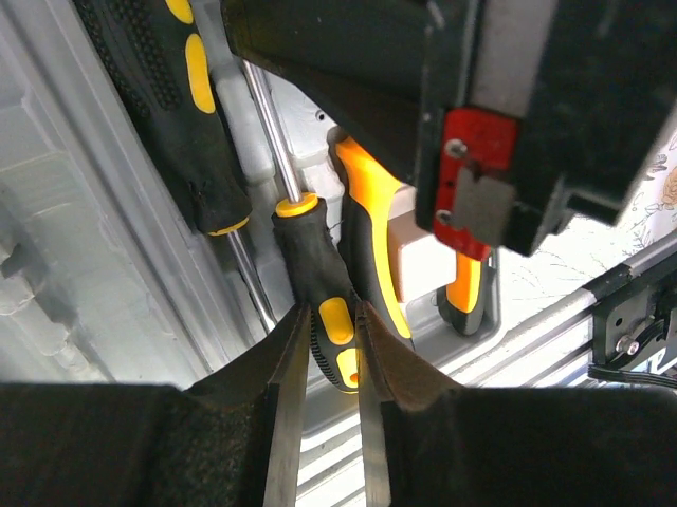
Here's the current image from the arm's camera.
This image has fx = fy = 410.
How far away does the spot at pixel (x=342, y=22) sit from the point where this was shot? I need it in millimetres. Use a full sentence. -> In this image, the depth of the spot at pixel (x=342, y=22) is roughly 71 millimetres.
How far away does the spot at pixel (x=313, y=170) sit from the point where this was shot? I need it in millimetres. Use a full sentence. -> In this image, the depth of the spot at pixel (x=313, y=170) is roughly 132 millimetres.
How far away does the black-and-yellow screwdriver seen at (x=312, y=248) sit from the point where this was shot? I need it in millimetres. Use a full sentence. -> In this image, the depth of the black-and-yellow screwdriver seen at (x=312, y=248) is roughly 135 millimetres.
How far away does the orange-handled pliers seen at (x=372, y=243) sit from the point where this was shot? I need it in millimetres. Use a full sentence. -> In this image, the depth of the orange-handled pliers seen at (x=372, y=243) is roughly 140 millimetres.
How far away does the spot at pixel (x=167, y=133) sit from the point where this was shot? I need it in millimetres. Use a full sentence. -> In this image, the depth of the spot at pixel (x=167, y=133) is roughly 105 millimetres.
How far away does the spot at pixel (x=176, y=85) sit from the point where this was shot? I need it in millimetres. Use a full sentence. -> In this image, the depth of the spot at pixel (x=176, y=85) is roughly 100 millimetres.
